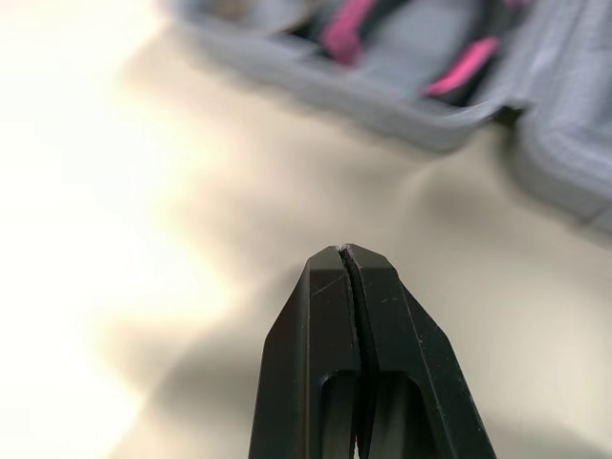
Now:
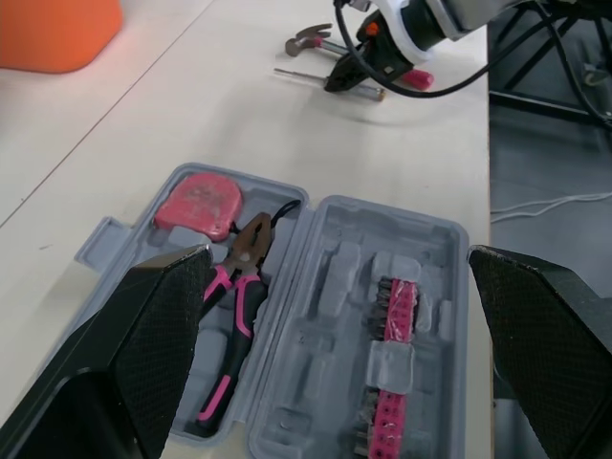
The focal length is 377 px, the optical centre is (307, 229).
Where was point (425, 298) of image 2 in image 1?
out of view
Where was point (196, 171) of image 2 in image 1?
out of view
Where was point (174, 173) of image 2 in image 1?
out of view
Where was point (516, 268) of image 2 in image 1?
on the gripper
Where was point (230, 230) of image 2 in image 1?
out of view
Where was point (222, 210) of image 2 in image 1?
out of view
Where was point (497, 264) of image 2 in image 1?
on the gripper
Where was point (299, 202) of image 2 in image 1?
out of view
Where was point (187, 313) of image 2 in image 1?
on the gripper
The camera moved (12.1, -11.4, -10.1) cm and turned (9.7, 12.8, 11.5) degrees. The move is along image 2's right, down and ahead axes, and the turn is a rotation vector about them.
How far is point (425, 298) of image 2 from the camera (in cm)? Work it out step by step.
In image 1: out of view, so can't triangulate
Estimated depth ~ 27.0 cm
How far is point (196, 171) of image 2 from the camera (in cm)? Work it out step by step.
In image 1: out of view, so can't triangulate
Estimated depth ~ 32.8 cm
